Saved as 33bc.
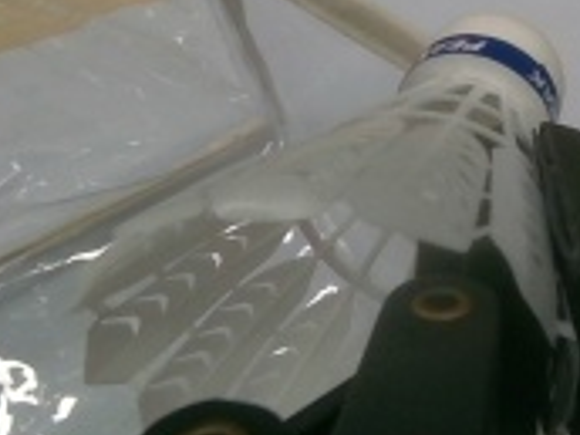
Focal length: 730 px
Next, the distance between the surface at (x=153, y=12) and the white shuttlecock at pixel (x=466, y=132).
323 millimetres
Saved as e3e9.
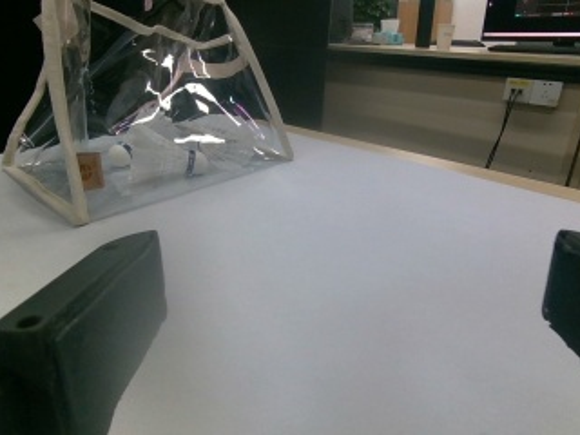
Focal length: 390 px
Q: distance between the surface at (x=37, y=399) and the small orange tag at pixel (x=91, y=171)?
Somewhere around 341 millimetres.
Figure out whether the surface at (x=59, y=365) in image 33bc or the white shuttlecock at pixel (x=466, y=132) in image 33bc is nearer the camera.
The white shuttlecock at pixel (x=466, y=132) in image 33bc is in front.
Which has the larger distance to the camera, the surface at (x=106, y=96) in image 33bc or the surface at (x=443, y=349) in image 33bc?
The more distant is the surface at (x=106, y=96) in image 33bc.
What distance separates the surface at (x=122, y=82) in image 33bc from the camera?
391 millimetres, roughly.
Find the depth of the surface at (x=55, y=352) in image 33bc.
Around 355 millimetres.
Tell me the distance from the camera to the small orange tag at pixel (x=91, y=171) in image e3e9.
The small orange tag at pixel (x=91, y=171) in image e3e9 sits about 358 millimetres away.
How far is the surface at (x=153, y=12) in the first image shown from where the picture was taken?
Close to 402 millimetres.
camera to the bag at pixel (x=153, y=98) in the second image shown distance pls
The camera is 391 millimetres from the bag at pixel (x=153, y=98) in the second image shown.
